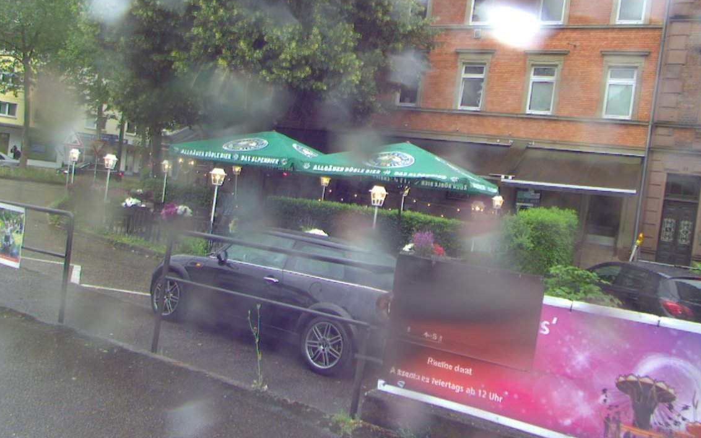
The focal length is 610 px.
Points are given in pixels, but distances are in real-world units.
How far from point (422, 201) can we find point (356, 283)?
790 inches

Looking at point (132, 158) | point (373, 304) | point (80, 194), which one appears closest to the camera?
point (373, 304)

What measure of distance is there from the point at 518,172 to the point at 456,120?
4.31 m

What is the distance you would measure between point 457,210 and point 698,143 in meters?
8.89

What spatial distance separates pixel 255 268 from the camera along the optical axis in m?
7.22

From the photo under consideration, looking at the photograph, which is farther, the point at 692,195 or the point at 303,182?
the point at 303,182

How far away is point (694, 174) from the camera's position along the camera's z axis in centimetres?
2212

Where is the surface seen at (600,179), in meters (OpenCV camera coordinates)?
(8.53, -1.33, 21.45)

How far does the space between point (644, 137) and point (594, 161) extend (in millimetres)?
1963

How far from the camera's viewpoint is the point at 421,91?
2656 centimetres

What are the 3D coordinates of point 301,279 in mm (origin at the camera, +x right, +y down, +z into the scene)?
(-570, 671, 6991)

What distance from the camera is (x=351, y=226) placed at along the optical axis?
20052 millimetres

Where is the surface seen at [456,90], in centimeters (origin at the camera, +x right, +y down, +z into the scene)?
(441, -520, 2590)

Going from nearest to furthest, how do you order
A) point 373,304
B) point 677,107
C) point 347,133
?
point 373,304
point 677,107
point 347,133

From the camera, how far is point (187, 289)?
25.8 feet

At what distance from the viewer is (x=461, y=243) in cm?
1849

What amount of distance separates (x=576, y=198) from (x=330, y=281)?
19.3 meters

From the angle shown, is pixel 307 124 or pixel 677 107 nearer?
pixel 677 107

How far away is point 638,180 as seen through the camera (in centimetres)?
2289

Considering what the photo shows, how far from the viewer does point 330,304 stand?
21.6 feet

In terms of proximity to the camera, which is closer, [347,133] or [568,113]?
[568,113]

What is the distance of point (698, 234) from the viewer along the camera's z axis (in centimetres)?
2210

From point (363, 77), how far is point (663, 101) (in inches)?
430
